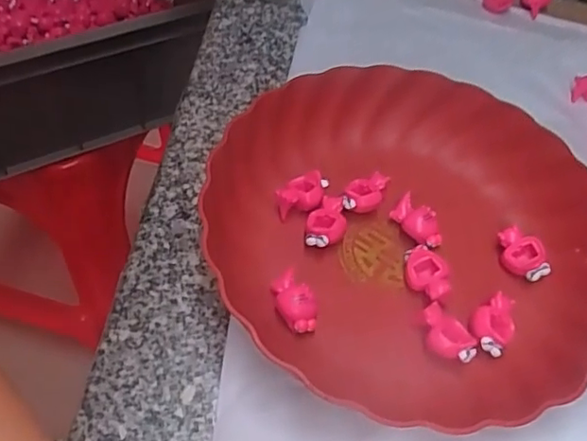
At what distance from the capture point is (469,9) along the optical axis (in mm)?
545

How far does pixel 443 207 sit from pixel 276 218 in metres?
0.121

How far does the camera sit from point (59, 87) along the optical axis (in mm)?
643

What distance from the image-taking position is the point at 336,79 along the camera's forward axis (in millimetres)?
410

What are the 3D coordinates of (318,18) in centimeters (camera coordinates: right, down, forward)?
(2.1, -17.8, 51.6)

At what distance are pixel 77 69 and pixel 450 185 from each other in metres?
0.427

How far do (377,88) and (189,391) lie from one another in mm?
242

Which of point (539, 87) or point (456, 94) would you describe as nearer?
point (456, 94)

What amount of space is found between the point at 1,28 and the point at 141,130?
220mm

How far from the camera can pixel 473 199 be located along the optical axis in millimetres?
416

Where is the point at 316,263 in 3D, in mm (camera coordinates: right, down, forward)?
(14, 27, 373)

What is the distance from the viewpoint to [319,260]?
375 mm

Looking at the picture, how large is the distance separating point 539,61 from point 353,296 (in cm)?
29.3

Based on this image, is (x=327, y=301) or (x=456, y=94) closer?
(x=327, y=301)

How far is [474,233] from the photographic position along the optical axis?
408 millimetres

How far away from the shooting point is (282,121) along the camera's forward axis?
395mm

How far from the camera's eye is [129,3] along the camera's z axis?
2.675ft

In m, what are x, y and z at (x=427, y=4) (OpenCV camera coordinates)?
(0.123, -0.199, 0.545)

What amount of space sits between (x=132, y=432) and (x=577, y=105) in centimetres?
42.2

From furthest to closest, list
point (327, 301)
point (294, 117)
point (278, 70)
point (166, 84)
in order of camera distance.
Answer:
point (166, 84) → point (278, 70) → point (294, 117) → point (327, 301)

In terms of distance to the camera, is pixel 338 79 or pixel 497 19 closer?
pixel 338 79

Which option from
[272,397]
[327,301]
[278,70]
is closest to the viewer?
[272,397]

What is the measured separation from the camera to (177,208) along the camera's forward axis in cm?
39.2
